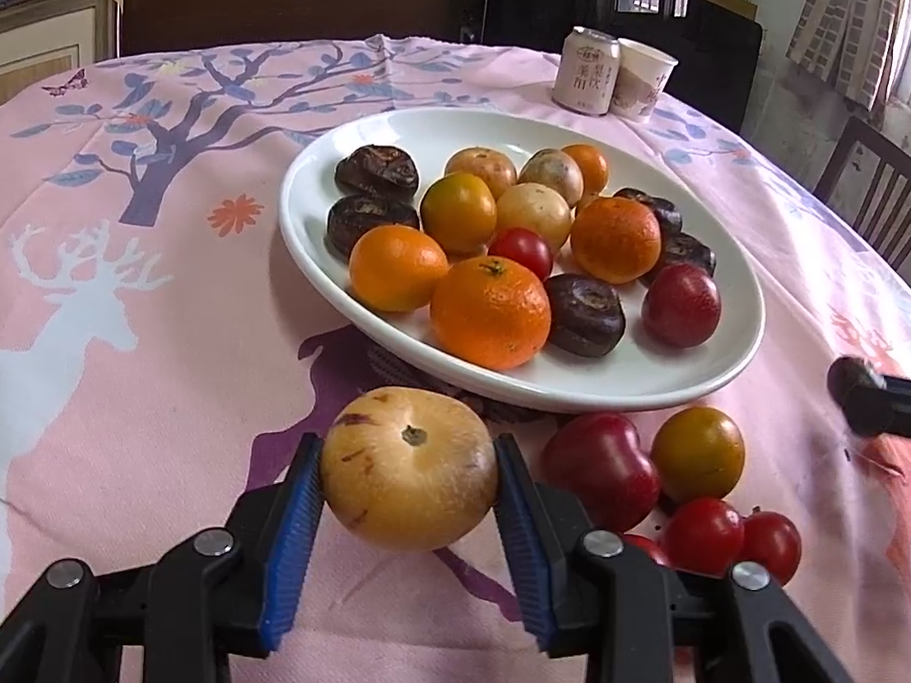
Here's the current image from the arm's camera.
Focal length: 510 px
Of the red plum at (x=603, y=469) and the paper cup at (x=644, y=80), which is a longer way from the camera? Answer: paper cup
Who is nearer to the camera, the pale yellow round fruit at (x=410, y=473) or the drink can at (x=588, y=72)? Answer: pale yellow round fruit
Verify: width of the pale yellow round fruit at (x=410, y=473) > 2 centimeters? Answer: Yes
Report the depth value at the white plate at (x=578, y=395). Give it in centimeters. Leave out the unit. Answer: 15.4
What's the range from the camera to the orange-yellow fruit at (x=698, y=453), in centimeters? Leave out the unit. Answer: 14.9
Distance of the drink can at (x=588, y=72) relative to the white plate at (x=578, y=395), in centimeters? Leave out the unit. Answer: 44.1
